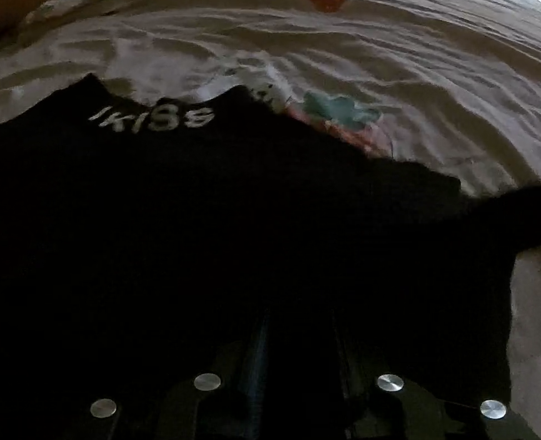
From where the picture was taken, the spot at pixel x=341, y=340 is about 99 millimetres away.
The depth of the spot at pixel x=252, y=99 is 205 millimetres.
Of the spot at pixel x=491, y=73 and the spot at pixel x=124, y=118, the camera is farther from the spot at pixel x=491, y=73.
